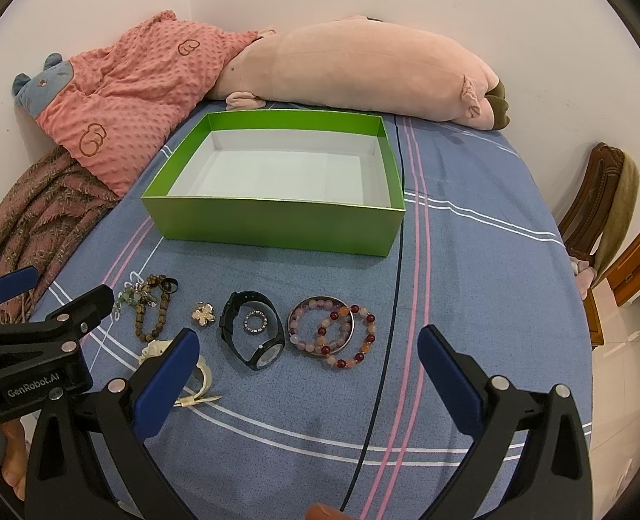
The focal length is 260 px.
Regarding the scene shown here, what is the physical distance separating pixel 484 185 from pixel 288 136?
0.345 metres

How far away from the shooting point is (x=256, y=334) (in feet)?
0.758

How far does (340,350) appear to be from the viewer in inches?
8.84

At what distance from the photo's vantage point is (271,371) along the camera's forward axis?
0.698ft

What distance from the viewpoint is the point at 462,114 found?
18.56 inches

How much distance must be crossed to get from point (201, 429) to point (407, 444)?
6.99 inches

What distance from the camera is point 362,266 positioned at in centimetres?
27.9

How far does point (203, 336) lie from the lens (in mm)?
225

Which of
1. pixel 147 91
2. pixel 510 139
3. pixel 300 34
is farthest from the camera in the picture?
pixel 510 139

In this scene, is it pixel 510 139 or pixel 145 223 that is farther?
pixel 510 139

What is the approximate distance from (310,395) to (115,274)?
270mm

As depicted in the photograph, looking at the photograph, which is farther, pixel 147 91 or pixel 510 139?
pixel 510 139

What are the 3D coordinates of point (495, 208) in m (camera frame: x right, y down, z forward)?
(0.286, -0.081, 0.349)

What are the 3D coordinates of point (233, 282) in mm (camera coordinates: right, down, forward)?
(-89, 23, 260)

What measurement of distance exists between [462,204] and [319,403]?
1.081ft

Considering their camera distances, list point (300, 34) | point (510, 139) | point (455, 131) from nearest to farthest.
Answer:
1. point (300, 34)
2. point (455, 131)
3. point (510, 139)

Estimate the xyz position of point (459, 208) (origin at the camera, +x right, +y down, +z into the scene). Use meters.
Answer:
(0.205, -0.074, 0.341)

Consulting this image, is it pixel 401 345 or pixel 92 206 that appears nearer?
pixel 401 345

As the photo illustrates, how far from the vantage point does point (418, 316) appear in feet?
0.810

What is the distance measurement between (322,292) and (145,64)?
590 millimetres

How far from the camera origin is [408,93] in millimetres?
424

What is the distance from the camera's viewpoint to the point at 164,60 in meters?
0.355

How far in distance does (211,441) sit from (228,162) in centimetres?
37.5
